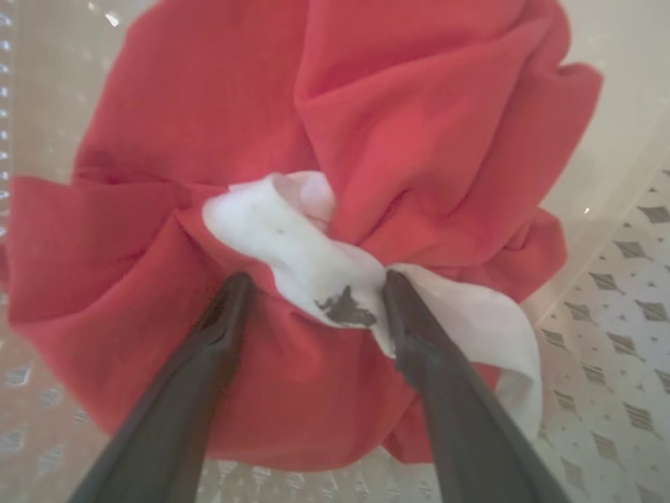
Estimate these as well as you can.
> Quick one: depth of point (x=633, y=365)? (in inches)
Roughly 4 inches from the viewpoint.
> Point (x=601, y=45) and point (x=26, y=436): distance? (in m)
The distance is about 0.22 meters.
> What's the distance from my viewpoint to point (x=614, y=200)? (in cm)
The depth is 11 centimeters.
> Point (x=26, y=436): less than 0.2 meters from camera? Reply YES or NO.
YES
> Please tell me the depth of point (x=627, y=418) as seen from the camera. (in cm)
Approximately 10 centimeters.
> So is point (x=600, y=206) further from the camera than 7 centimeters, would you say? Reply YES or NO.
YES
